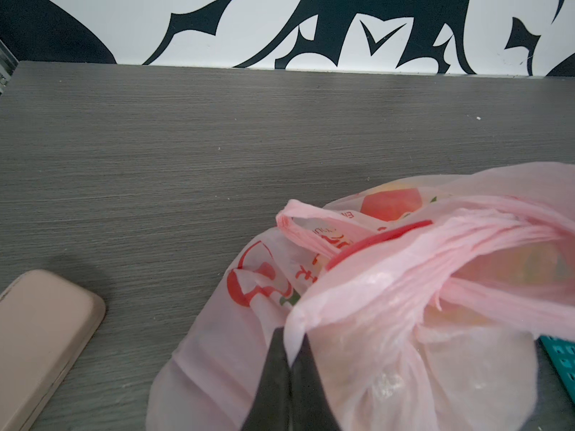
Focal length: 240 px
distance camera the surface at <102, 381>
No need to be exact. Answer in a sentence.
The surface at <102, 381> lies at roughly 20 centimetres from the camera.
What's nearer the camera in this picture, the pink flat case near <8, 347> or the surface at <272, 200>? Answer in a sentence.
The pink flat case near <8, 347> and the surface at <272, 200> differ in depth, and the closer of them is the pink flat case near <8, 347>.
How far is it from the pink flat case near <8, 347> over to the surface at <429, 150>? No need to be exact. Answer in a sentence.
As the crow flies, the pink flat case near <8, 347> to the surface at <429, 150> is 49 centimetres.
Could you work out the distance between the surface at <4, 294> and the surface at <115, 380>? No need to be exact. Answer in a sentence.
Between the surface at <4, 294> and the surface at <115, 380>, the distance is 11 centimetres.
Which is nearer to the camera, would you say: the surface at <433, 65> or the surface at <429, 150>? Answer in a sentence.
Between the surface at <433, 65> and the surface at <429, 150>, the one more in the foreground is the surface at <429, 150>.
How far into the scene is the surface at <310, 303>, counting from the camera? No need to be exact. Answer in a sentence.
Along the camera's viewing axis, the surface at <310, 303> is 9 centimetres out.
What's the camera depth reading for the surface at <4, 294>? No need to be exact. Answer in a sentence.
In camera coordinates, the surface at <4, 294> has a depth of 19 centimetres.
What is the distance between the surface at <272, 200> and the surface at <102, 381>, measured point to point? No need to be exact. Answer in a sentence.
The actual distance between the surface at <272, 200> and the surface at <102, 381> is close to 22 centimetres.
